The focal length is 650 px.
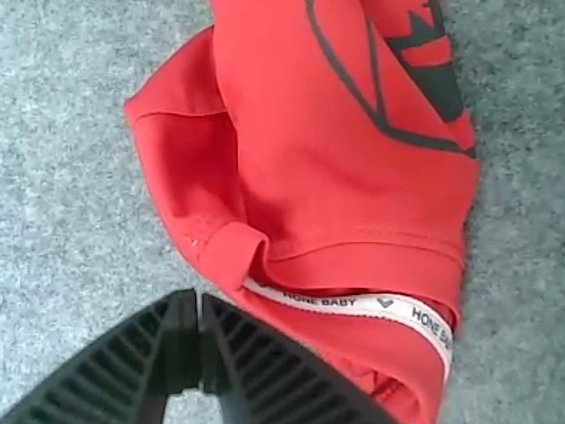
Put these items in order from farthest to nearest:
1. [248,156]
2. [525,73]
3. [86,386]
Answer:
[525,73], [248,156], [86,386]

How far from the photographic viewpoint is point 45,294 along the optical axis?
27.6cm

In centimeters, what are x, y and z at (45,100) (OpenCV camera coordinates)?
(-10.2, -4.8, 27.2)

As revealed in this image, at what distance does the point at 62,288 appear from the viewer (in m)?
0.28

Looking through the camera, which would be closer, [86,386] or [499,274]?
[86,386]

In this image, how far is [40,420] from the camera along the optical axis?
3.61 inches

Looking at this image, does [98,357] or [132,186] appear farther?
[132,186]

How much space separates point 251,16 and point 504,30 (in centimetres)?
10.8

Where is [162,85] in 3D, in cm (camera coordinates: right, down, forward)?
(-4.4, -4.6, 23.2)

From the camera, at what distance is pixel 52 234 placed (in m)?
0.28

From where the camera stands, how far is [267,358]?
11.0 cm

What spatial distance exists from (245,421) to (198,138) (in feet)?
0.53

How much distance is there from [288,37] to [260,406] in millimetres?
138

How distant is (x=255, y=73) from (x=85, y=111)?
0.309ft

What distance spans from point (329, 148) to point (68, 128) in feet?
0.40

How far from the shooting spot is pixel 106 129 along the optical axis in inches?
10.65

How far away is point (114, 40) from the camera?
269 millimetres

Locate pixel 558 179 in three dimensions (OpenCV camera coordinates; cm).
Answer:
(10.7, -1.3, 26.1)

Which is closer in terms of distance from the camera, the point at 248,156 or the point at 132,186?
the point at 248,156

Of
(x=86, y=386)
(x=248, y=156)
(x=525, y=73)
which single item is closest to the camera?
(x=86, y=386)

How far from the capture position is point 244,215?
0.763ft

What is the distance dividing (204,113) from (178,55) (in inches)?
0.96

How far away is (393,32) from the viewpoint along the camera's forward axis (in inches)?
9.14
